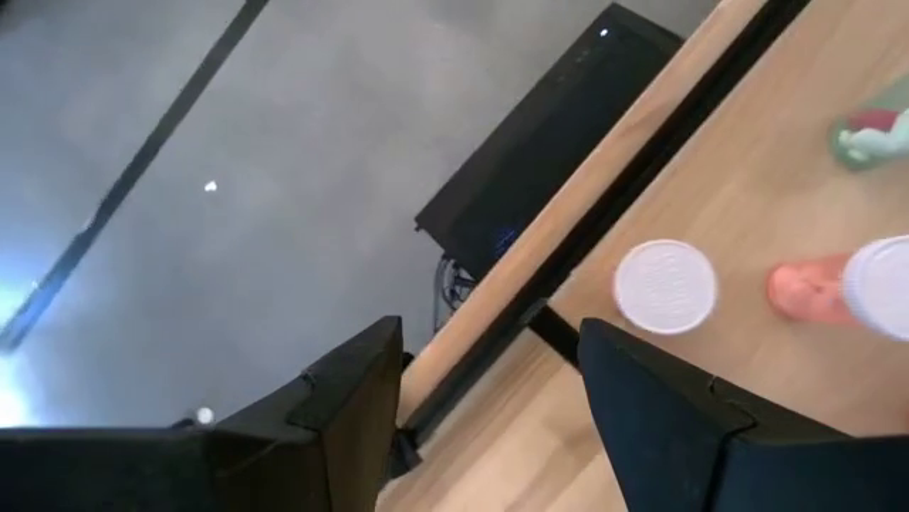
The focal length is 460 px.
Where does the pink bottle sit laterally compared with the fingertips? Use a full sentence.
The side-to-side move that centers the gripper on the pink bottle is 109mm right.
Say the move that gets the fingers lined up with the round white cap seen at (875, 275). Use a full sentence.
To line the gripper up with the round white cap seen at (875, 275), it should move 93mm right and 14mm up.
Project the fingertip-to-round white cap seen at (875, 275) vector onto the approach axis: how long is it? Use a full sentence.
The along-axis distance from the fingertips to the round white cap seen at (875, 275) works out to 8mm.
How far does the pink bottle lie from the point of view of this shot? Use a full sentence.
The depth of the pink bottle is 152mm.
